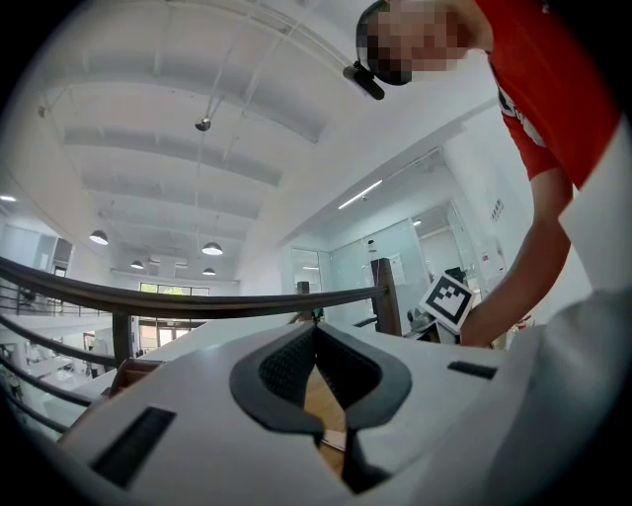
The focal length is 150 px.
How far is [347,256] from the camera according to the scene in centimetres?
409.8

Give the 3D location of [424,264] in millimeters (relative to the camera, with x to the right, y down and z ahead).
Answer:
(2156, 260, 2547)

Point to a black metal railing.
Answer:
[147, 296]

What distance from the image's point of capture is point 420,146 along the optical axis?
1.055 metres

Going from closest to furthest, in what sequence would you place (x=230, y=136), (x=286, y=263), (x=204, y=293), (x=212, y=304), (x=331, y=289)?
1. (x=212, y=304)
2. (x=230, y=136)
3. (x=286, y=263)
4. (x=331, y=289)
5. (x=204, y=293)

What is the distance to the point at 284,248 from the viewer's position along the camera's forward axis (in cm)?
359.0

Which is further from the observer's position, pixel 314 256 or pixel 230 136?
pixel 314 256

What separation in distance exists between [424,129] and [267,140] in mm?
2568

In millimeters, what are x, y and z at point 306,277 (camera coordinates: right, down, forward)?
(-231, 740, 4178)

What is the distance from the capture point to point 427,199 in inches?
100.55

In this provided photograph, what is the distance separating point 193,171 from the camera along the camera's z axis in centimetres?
253.3

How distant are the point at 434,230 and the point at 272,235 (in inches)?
164.59

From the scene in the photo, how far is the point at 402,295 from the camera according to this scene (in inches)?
111.07

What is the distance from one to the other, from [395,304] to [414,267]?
199.8 cm

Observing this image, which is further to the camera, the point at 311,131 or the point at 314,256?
the point at 314,256

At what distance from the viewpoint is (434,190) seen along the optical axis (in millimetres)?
2439

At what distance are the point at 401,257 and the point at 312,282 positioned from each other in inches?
96.70

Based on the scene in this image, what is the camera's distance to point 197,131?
1.822 metres
